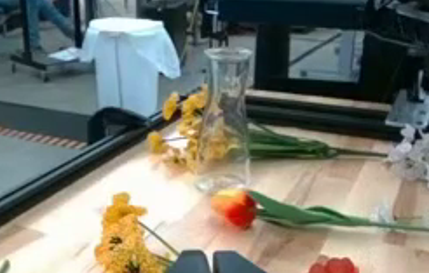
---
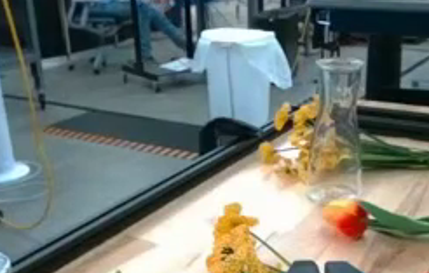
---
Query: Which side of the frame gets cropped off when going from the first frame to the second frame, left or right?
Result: right
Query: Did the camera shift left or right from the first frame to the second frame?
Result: left
